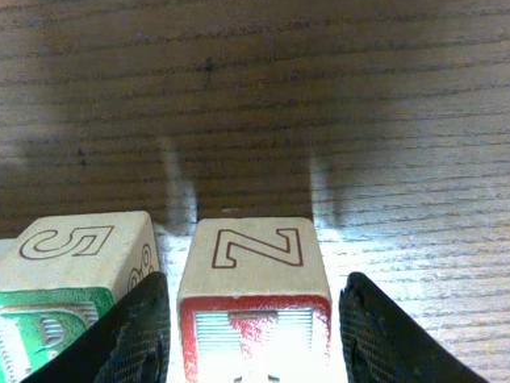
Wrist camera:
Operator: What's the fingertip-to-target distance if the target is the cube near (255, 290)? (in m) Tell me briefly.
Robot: Measured from the fingertips, the cube near (255, 290) is 0.017 metres away.
